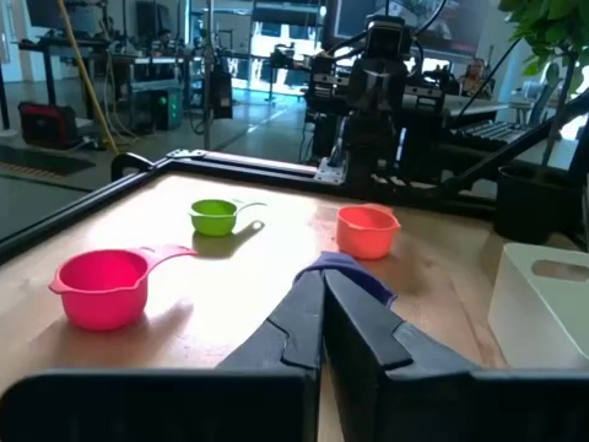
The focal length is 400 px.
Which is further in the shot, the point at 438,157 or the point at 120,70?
the point at 120,70

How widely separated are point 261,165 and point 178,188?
215 millimetres

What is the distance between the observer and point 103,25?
379.9 cm

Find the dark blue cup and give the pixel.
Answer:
(367, 281)

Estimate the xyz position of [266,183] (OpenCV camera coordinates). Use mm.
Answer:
(-56, -75, 803)

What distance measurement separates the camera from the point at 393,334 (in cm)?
7.0

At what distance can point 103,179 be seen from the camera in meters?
3.339

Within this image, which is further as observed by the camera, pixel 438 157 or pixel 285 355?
pixel 438 157

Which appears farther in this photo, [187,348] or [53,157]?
[53,157]

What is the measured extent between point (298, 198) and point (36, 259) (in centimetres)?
43.6

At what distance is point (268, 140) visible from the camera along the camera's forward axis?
12.454 feet

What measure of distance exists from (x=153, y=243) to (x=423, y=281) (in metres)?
0.349

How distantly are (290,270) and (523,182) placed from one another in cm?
41.4

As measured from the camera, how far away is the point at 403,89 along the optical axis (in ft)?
1.736

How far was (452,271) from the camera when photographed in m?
0.532

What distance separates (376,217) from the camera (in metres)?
0.583

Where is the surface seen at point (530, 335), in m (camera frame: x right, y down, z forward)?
(0.191, 0.093, 0.322)

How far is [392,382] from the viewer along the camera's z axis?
0.187ft
